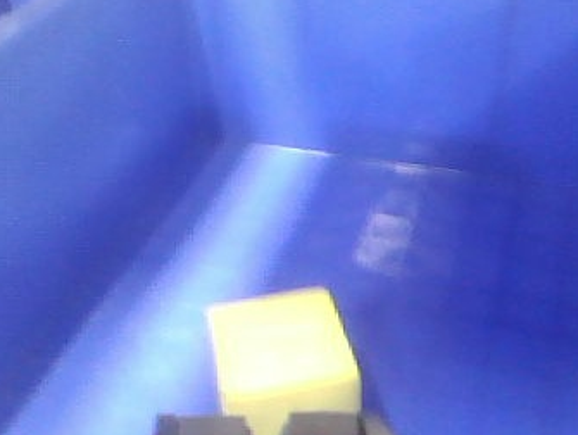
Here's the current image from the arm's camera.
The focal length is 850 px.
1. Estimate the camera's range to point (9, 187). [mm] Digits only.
438
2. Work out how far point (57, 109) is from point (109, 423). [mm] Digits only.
174
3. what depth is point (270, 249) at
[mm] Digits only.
542
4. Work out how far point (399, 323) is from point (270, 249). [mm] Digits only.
104
